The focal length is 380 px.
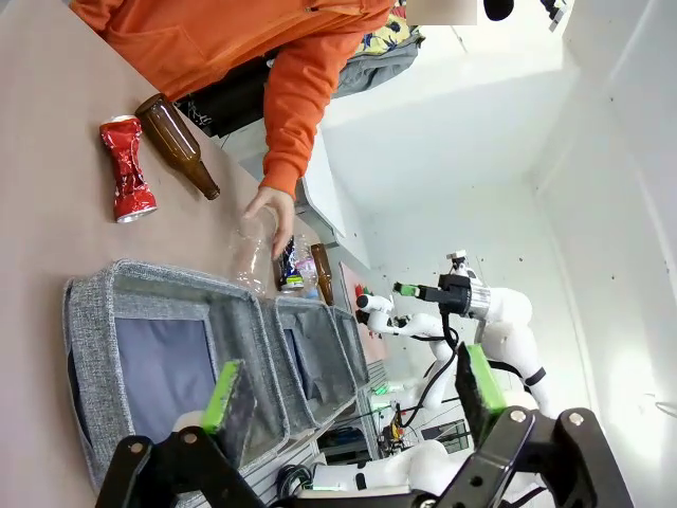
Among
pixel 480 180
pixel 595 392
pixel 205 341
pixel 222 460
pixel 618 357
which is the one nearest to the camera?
pixel 222 460

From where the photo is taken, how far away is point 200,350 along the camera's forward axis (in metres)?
0.488

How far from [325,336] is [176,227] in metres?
0.437

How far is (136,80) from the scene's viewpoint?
476 mm

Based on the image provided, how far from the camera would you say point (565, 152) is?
2611 millimetres

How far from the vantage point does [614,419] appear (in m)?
2.304

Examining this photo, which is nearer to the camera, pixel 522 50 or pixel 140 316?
pixel 140 316

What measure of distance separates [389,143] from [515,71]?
106.7cm

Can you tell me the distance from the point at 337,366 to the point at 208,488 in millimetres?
760

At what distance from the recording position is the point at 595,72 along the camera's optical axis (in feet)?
6.403

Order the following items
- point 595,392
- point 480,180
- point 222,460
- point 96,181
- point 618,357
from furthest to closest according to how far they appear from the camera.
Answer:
point 480,180 > point 595,392 > point 618,357 > point 96,181 > point 222,460

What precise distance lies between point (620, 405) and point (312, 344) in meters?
2.785

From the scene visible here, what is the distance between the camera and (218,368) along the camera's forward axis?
1.679 feet

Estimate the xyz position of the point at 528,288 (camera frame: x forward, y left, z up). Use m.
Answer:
(2.956, -1.597, -0.242)

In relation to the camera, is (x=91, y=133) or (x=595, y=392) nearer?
(x=91, y=133)

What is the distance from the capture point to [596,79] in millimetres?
1964

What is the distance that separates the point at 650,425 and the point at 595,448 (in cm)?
298.6

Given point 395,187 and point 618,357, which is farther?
point 395,187

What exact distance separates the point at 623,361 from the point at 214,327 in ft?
9.520

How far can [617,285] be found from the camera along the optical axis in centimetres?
223.3

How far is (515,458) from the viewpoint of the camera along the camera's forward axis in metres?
0.080

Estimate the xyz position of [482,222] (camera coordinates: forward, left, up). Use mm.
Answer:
(3234, -1281, 326)

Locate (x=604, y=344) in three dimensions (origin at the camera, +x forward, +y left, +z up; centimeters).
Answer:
(244.3, -207.7, -66.2)
